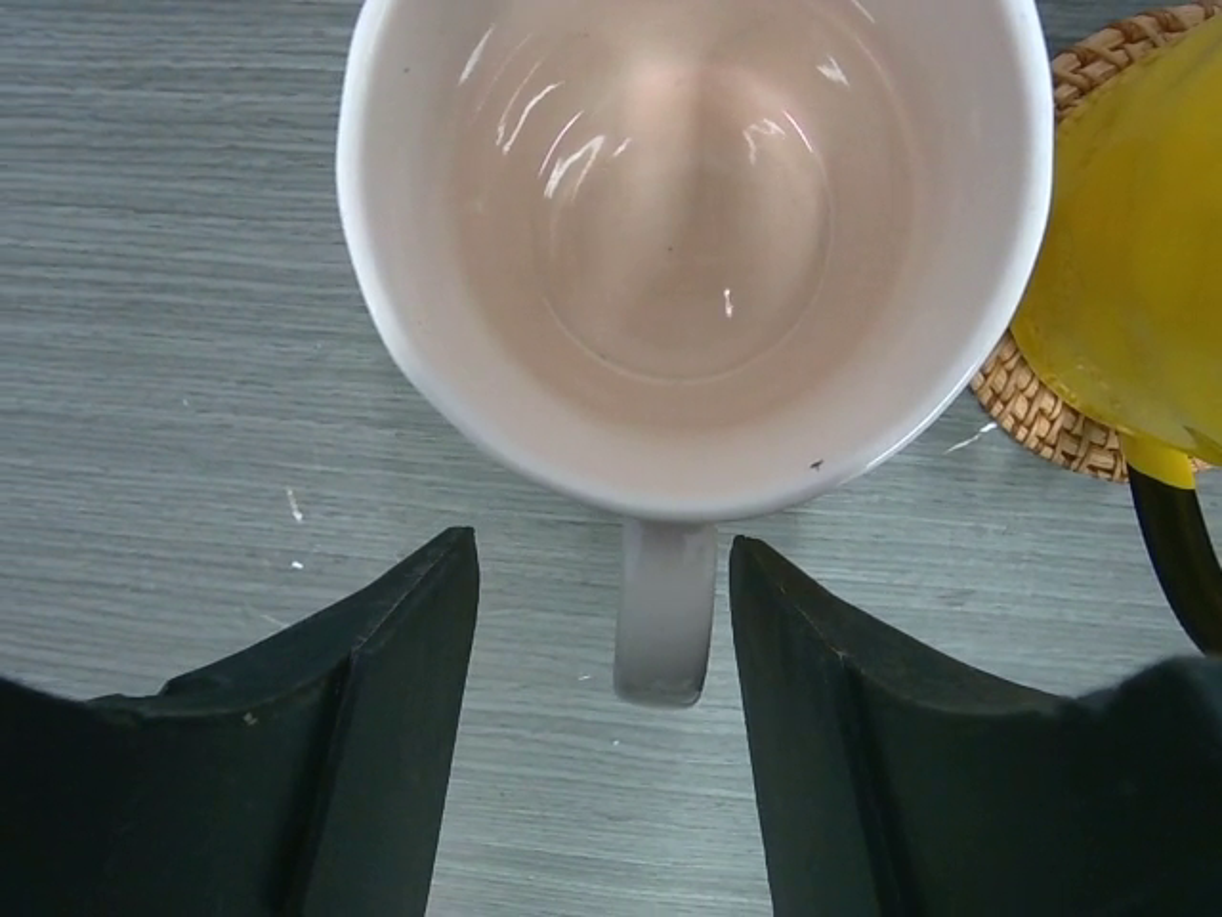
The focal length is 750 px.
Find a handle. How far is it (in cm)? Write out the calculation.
Location: (669, 612)
Opposite edges: (619, 610), (712, 617)
Size in pixels = √((712 - 619)² + (617 - 610)²) = 93 px
Real size ≈ 1.5 cm
Depth = focal length × real size / size in pixels = 750 × 1.5 / 93 = 12.1 cm
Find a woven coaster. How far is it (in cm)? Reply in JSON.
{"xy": [1041, 409], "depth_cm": 18.1}
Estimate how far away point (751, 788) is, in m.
0.214
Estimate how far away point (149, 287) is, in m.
0.198
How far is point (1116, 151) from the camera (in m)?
0.125
